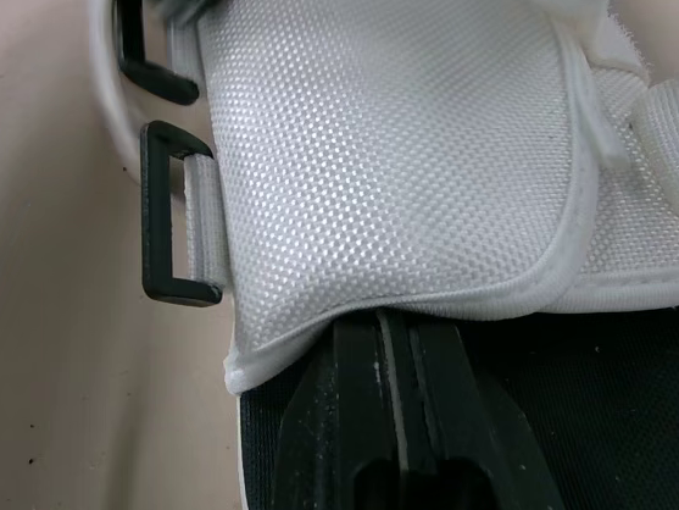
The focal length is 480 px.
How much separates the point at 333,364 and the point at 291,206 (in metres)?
0.031

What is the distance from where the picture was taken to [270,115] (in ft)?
0.304

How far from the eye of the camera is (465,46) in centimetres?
9.3

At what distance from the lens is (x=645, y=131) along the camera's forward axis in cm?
9.0

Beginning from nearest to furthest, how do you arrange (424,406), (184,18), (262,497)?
(424,406) < (262,497) < (184,18)

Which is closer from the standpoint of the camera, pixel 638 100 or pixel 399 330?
pixel 399 330

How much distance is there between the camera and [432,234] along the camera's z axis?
2.96 inches

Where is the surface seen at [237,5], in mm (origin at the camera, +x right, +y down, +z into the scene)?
(-22, -53, 103)

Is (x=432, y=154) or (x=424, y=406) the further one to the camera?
(x=432, y=154)

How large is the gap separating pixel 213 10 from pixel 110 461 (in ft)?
0.418

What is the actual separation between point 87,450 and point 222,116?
112 mm

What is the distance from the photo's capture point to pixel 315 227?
80mm

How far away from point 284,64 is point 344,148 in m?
0.025

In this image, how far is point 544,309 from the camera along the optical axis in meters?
0.081

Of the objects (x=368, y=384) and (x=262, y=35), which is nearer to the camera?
(x=368, y=384)

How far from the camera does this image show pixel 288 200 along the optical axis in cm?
8.5

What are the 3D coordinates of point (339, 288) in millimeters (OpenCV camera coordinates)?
(0, 5, 74)

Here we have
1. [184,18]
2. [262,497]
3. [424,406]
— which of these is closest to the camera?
[424,406]

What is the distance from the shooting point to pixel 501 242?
3.05 inches

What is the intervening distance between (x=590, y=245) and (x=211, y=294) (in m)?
0.069

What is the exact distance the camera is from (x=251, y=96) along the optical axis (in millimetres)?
95

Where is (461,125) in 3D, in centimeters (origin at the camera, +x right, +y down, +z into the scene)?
(2.2, -2.3, 8.6)

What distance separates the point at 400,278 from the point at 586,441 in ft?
0.157
